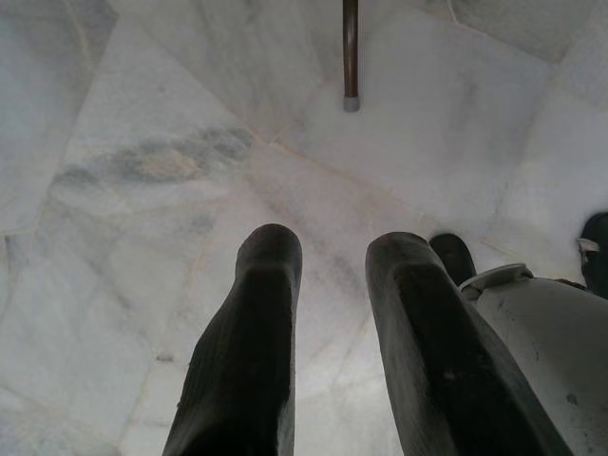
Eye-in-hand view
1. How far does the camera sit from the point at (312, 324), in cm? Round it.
64 cm
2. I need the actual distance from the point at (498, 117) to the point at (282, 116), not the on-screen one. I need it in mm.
332 mm
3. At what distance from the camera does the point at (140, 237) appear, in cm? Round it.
68 cm
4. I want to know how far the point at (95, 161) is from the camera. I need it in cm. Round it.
69 cm
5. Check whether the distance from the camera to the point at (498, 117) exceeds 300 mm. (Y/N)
Y
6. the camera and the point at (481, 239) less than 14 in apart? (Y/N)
N
